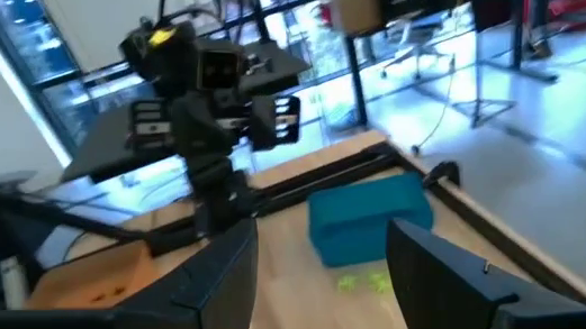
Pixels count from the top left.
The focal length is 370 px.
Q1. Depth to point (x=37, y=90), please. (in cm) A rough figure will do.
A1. 320 centimetres

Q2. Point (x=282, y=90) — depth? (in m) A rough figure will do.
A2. 1.08 metres

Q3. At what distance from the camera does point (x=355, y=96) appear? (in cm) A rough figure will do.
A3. 282 centimetres

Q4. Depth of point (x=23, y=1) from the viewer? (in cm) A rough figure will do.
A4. 290 centimetres

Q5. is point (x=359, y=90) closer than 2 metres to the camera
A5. no

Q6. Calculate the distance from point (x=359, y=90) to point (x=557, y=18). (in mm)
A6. 2244 millimetres

